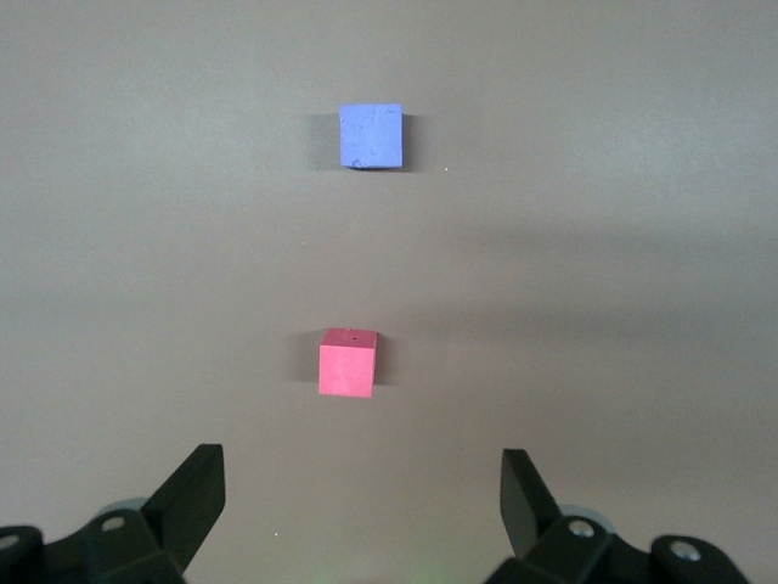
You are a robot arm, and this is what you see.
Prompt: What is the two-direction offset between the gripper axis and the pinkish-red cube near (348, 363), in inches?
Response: left by 1.6 in, down by 1.6 in

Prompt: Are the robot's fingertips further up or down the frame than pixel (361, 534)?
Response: up

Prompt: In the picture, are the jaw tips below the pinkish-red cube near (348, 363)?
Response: yes

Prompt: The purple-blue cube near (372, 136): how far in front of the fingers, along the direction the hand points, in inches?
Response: approx. 12.5 in

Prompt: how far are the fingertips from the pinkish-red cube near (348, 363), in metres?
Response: approx. 0.359 m

